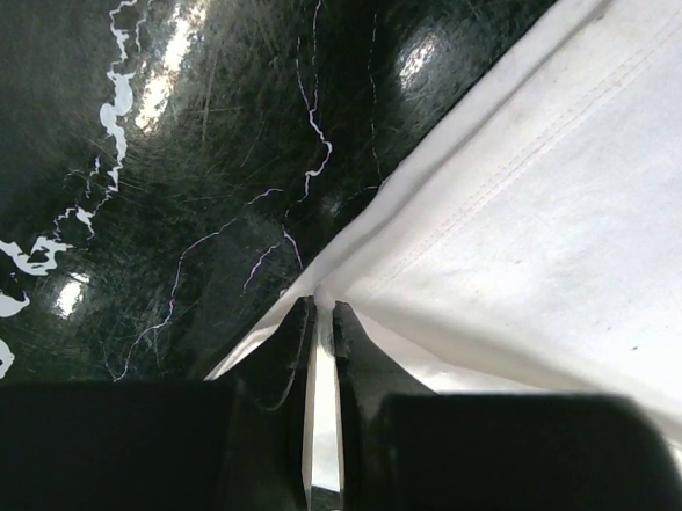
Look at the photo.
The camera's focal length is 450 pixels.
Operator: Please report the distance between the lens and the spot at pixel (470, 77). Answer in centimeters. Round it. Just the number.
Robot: 12
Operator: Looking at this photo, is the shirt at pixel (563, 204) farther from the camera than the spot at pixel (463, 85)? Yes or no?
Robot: Yes
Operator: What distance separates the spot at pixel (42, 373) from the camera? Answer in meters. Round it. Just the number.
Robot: 0.19
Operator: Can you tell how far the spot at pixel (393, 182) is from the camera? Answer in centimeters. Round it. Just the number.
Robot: 14
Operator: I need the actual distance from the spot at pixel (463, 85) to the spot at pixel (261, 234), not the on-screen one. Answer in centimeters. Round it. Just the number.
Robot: 7
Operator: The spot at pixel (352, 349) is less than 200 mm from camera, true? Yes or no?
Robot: Yes
